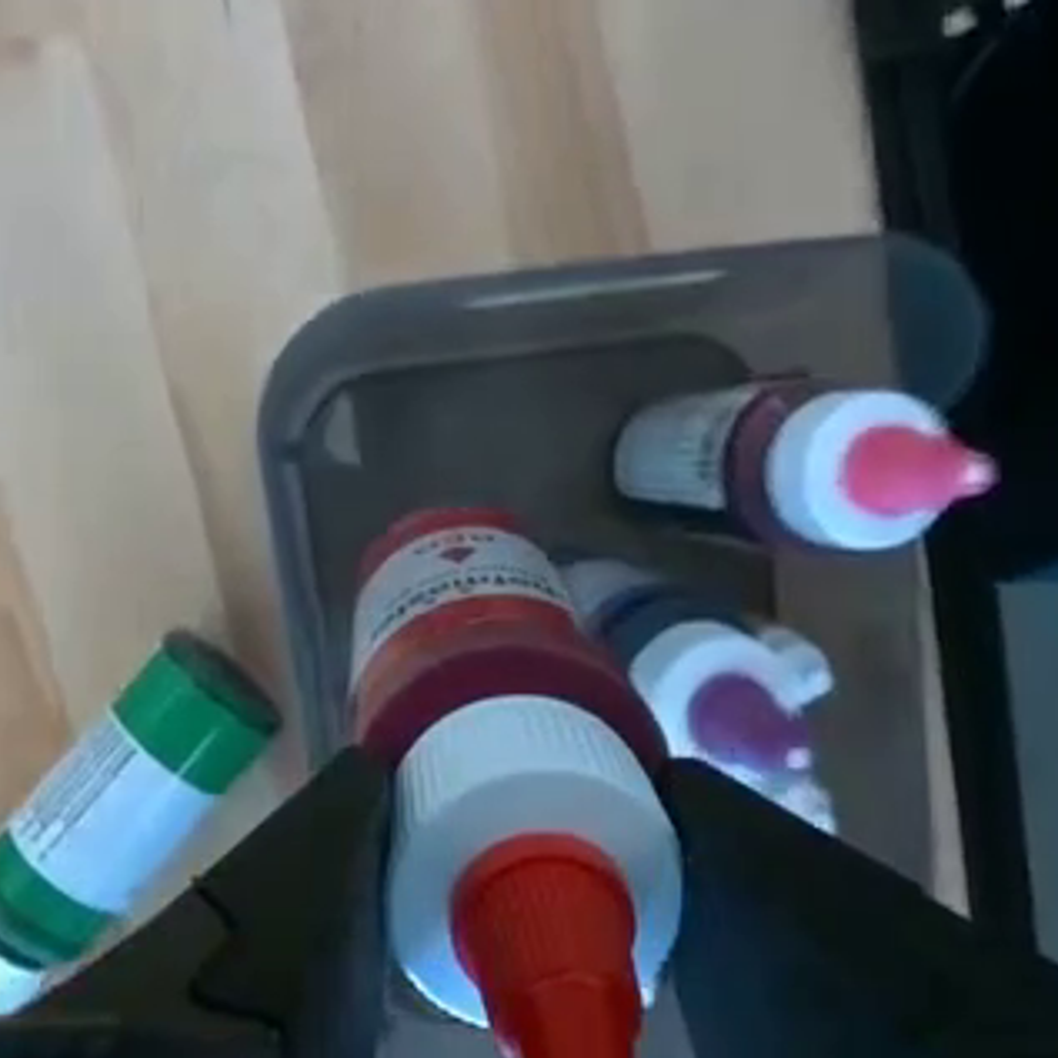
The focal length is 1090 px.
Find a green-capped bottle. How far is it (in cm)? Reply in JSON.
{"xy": [98, 819], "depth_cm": 24.0}
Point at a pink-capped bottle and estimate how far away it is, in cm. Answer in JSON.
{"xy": [799, 468], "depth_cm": 18.7}
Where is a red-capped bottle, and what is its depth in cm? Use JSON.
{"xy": [498, 802], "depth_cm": 9.0}
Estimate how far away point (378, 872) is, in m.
0.09
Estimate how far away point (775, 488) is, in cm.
19.5
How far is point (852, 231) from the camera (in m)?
0.28
